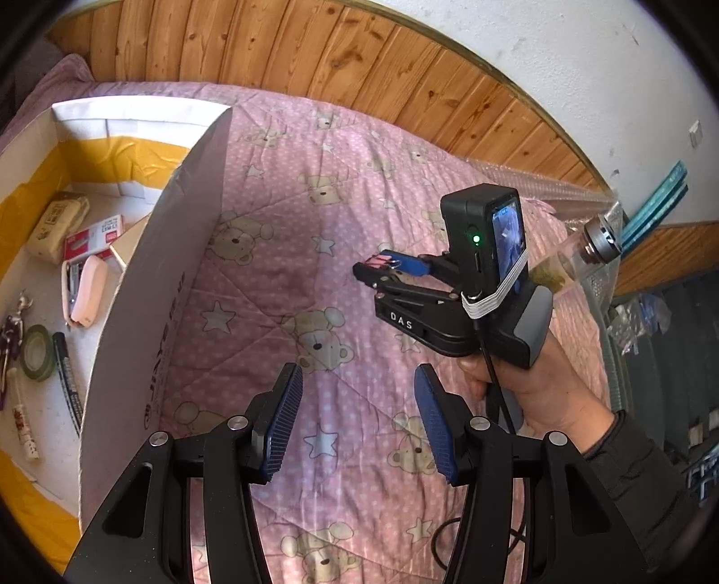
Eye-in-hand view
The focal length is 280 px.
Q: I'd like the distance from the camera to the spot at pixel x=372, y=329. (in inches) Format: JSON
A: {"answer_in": 10.0}
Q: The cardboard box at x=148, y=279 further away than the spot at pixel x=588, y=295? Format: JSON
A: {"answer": false}
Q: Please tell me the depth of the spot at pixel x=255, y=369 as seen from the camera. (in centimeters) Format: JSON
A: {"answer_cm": 19.8}
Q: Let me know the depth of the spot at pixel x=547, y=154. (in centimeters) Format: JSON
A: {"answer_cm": 48.3}
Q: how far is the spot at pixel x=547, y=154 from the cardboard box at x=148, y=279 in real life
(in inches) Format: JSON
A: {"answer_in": 29.7}
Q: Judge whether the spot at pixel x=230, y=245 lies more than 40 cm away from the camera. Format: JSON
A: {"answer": false}
